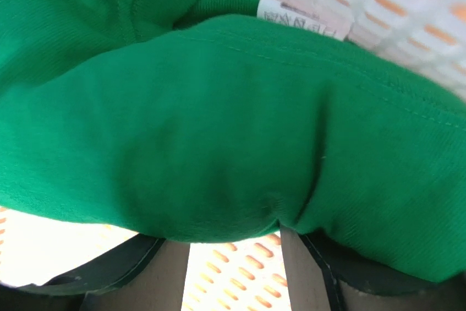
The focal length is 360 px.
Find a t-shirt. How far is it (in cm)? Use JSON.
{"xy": [222, 114], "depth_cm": 9.7}
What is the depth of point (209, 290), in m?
0.201
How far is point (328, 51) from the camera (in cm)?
9.9
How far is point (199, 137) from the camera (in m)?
0.097
